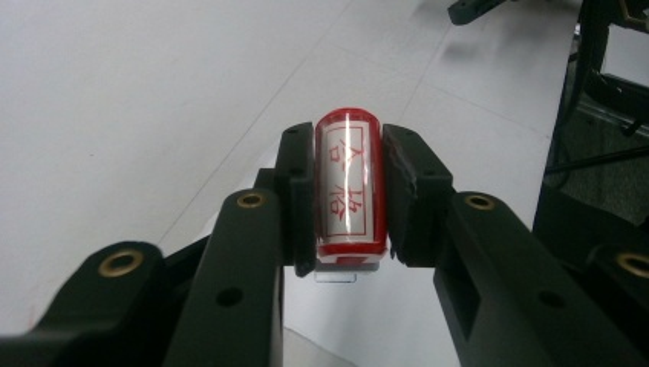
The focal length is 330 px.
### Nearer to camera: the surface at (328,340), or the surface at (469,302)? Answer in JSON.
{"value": "surface at (469,302)"}

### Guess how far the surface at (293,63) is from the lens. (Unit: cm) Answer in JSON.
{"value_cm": 26.8}

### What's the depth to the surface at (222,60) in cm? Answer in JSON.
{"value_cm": 26.5}

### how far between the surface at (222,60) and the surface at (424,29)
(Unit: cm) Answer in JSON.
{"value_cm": 18.1}

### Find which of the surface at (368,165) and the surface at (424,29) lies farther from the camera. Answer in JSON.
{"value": "surface at (424,29)"}

